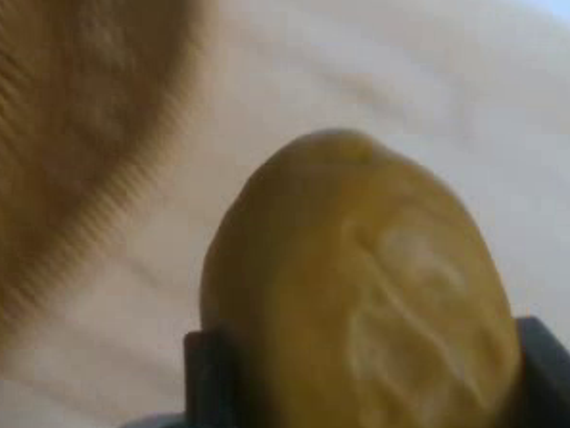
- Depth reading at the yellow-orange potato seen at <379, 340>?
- 16.1 centimetres.
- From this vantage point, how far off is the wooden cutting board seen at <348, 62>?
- 41.2 centimetres.
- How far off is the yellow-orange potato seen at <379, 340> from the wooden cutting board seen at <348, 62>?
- 26.1 centimetres.
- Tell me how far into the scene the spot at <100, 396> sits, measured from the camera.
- 34.6 centimetres.
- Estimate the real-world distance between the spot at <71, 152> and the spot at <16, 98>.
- 2.6 centimetres.
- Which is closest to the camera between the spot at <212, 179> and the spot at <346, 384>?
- The spot at <346, 384>.
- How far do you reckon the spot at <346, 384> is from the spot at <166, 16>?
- 21.3 centimetres.
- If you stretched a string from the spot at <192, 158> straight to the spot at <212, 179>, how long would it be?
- 0.9 centimetres.
